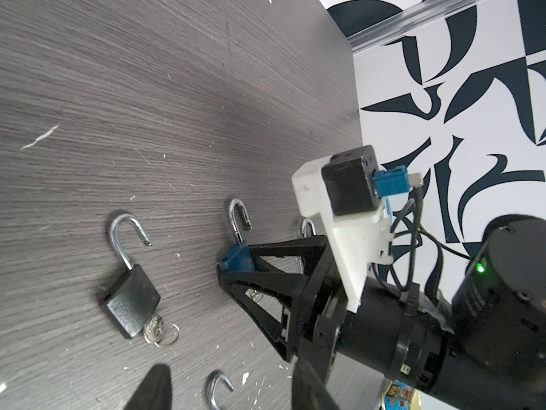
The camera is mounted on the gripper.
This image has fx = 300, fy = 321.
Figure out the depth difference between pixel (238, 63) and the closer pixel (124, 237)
5.5 inches
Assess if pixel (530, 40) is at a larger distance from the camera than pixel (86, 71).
yes
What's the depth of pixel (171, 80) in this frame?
9.2 inches
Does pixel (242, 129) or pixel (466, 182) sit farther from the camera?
pixel (466, 182)
